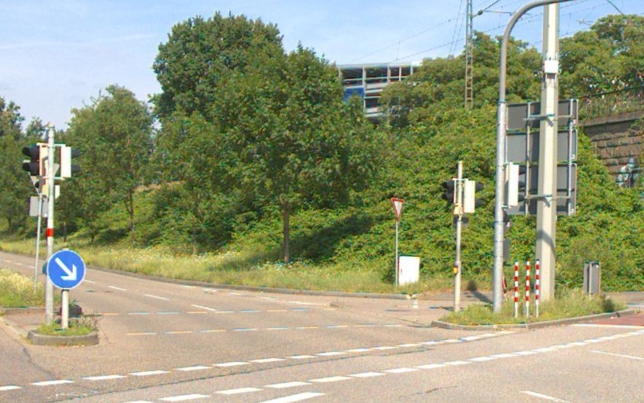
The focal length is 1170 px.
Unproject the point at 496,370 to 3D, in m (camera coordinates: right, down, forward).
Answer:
(2.20, 2.03, 14.57)

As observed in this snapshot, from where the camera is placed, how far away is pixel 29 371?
1442 centimetres

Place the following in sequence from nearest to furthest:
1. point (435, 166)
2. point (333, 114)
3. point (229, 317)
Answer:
point (229, 317), point (333, 114), point (435, 166)

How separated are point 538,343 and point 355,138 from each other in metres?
26.2

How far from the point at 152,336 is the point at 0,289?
875cm

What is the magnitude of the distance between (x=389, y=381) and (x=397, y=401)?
1.73 metres

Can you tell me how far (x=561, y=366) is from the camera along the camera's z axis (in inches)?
594

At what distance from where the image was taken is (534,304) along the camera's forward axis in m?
24.9

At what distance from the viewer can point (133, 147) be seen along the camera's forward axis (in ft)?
237

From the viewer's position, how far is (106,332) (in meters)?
20.5

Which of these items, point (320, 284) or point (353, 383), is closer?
point (353, 383)

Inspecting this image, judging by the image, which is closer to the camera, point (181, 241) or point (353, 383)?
point (353, 383)

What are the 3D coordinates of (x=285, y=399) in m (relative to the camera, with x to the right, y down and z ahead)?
(-0.37, 1.91, 11.77)

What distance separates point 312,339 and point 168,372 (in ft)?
17.0

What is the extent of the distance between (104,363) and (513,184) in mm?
11125

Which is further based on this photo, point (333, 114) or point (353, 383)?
point (333, 114)

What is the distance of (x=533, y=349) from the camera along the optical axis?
56.8 feet

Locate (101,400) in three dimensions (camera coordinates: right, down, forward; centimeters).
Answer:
(-219, 189, 1171)

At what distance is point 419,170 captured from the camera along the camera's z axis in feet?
167

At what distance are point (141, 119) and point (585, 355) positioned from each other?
5907 cm

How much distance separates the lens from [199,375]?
14012 mm

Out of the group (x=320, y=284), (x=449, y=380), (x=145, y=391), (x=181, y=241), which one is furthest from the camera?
(x=181, y=241)

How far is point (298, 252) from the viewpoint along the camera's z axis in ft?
161
